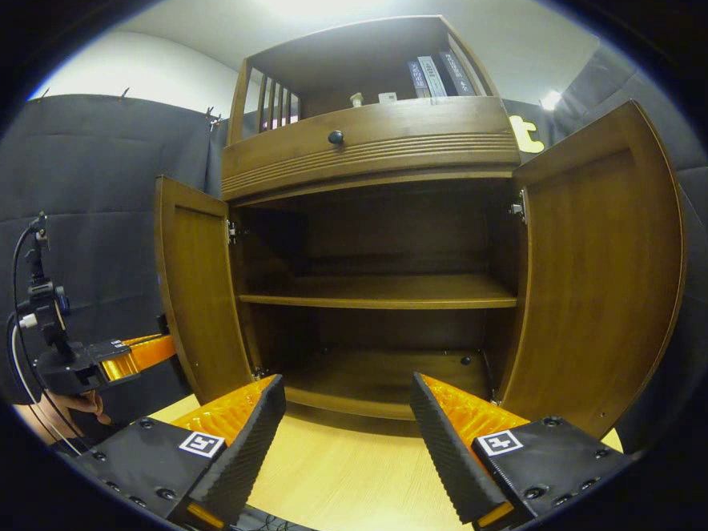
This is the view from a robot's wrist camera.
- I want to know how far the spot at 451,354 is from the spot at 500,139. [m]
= 0.700
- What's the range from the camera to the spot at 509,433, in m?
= 0.062
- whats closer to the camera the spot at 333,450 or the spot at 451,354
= spot at 333,450
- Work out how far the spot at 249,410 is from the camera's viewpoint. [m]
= 0.099
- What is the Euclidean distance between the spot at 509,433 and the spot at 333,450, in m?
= 0.560
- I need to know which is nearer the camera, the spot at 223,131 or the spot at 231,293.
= spot at 231,293
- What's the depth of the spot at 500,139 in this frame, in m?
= 0.303
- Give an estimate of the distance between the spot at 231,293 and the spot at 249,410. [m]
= 0.427
